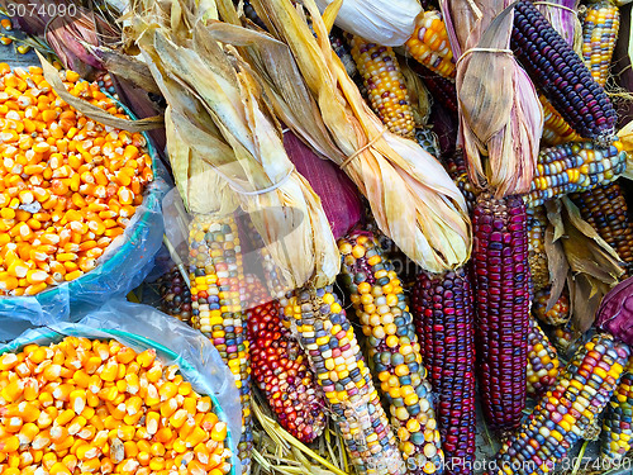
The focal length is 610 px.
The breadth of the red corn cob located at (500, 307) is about 3.7cm.
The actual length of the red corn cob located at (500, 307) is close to 17.0cm.
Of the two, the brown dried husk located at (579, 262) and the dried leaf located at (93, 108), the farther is the brown dried husk.
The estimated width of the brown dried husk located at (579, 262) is 5.6cm.
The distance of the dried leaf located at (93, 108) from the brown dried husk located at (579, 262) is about 39.4cm.
